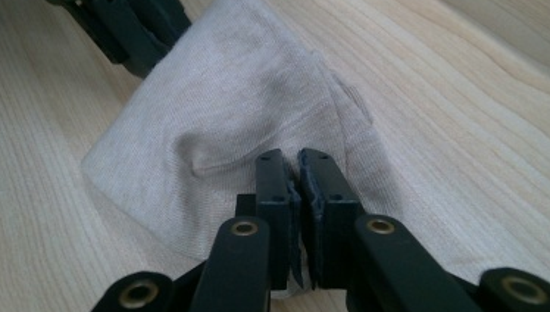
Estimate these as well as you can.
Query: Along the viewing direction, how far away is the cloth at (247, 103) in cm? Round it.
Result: 10 cm
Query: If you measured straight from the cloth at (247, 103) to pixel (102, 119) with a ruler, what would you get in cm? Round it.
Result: 8 cm
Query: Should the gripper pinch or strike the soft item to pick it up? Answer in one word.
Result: Pinch
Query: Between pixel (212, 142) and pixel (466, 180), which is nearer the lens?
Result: pixel (212, 142)
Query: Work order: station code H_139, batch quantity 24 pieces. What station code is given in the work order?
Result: The station code is H_139.
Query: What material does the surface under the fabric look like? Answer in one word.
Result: Wood
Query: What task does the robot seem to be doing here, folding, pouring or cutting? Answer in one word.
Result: Folding
